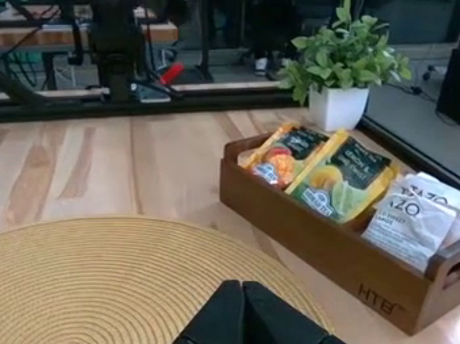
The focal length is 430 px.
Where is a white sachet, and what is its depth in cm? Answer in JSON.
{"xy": [410, 225], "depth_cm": 29.1}
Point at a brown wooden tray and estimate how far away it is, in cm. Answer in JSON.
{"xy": [410, 297], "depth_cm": 29.4}
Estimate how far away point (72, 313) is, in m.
0.319
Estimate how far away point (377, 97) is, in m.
3.934
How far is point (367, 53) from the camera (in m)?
0.583
